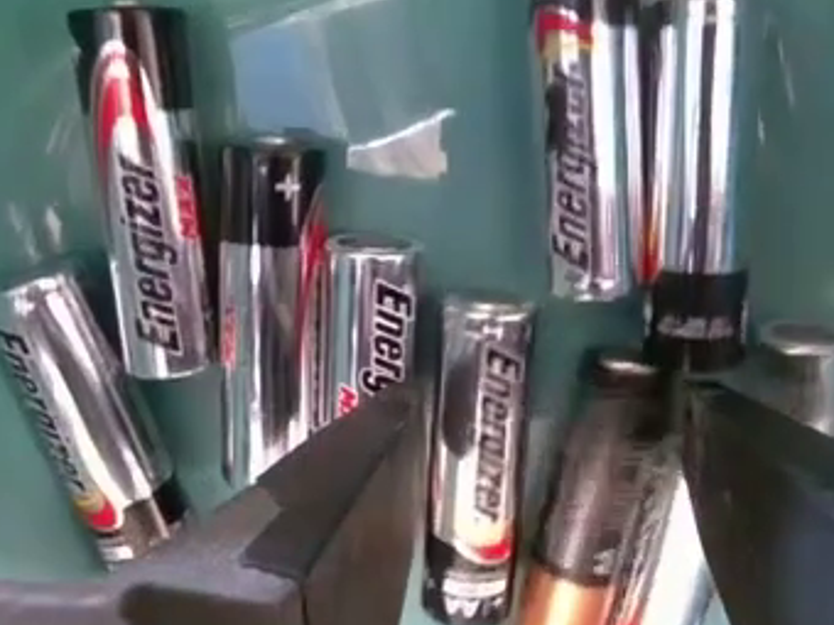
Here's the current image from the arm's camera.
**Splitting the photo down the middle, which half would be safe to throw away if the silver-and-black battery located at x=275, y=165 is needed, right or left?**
right

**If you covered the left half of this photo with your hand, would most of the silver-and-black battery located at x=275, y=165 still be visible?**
no

